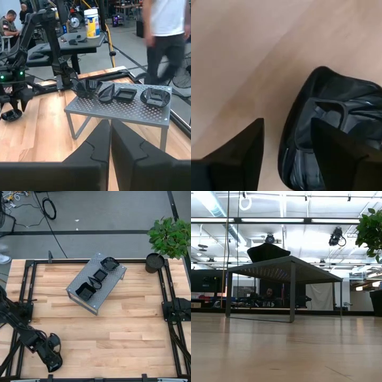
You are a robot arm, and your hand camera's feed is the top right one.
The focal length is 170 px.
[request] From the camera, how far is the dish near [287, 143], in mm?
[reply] 112 millimetres
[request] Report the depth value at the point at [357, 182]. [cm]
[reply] 6.1 centimetres
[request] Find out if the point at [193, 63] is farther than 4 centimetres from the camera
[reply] Yep
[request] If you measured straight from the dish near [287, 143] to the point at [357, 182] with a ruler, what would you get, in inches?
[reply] 2.2 inches
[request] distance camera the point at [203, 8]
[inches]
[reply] 3.4 inches
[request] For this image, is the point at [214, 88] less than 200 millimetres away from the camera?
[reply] Yep
